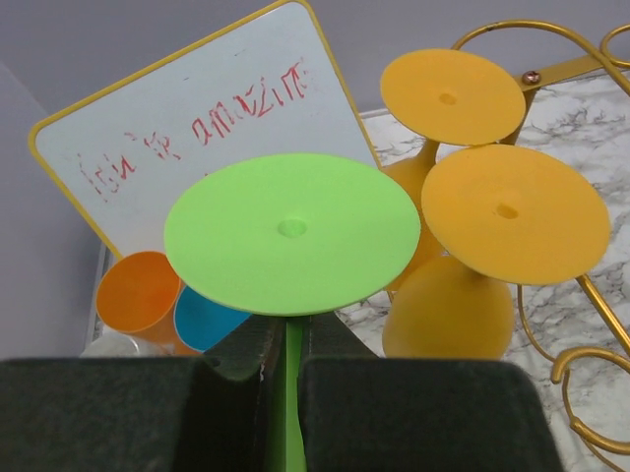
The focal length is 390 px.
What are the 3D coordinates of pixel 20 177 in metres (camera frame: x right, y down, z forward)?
(-0.393, -0.084, 0.503)

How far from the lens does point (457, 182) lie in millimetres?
172

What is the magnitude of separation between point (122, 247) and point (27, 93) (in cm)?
31.8

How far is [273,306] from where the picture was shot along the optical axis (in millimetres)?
93

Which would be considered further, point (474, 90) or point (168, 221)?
point (474, 90)

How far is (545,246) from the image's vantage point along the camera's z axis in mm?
151

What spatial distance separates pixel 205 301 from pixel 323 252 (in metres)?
0.308

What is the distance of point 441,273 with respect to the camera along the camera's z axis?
22.2 centimetres

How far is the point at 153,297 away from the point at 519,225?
0.381 metres

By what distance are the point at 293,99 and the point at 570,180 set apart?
37.0 cm

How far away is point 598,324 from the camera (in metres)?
0.457

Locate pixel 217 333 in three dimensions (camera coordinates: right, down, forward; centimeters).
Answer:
(-10.0, 9.2, 38.1)

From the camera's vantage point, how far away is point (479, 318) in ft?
0.700

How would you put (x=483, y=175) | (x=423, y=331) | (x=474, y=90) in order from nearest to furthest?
(x=483, y=175)
(x=474, y=90)
(x=423, y=331)

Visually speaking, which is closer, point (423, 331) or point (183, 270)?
point (183, 270)

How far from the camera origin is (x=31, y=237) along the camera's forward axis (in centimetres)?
50.0

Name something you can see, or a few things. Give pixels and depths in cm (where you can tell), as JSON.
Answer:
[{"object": "blue glass", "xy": [212, 319]}, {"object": "green wine glass", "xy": [292, 231]}, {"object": "orange cup", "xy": [139, 296], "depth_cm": 41.0}]

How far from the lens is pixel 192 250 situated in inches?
4.16
